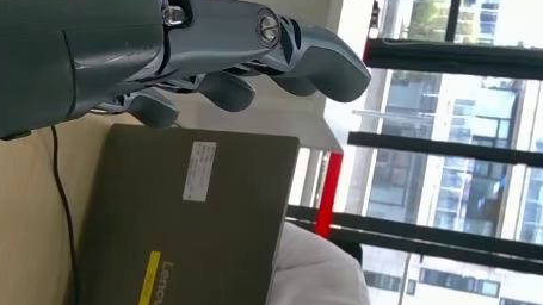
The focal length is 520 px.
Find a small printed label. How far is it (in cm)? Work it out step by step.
Pixel: (202, 153)
Opposite edges: (193, 200), (205, 142)
Size in the image = sqrt((205 - 193)^2 + (200 - 142)^2) = 59 px
Real size: about 5.3 cm
Distance = focal length * real size / size in the image = 520 * 5.3 / 59 = 46.7 cm
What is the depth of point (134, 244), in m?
0.474
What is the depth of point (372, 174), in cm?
215.5
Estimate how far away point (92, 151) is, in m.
0.490
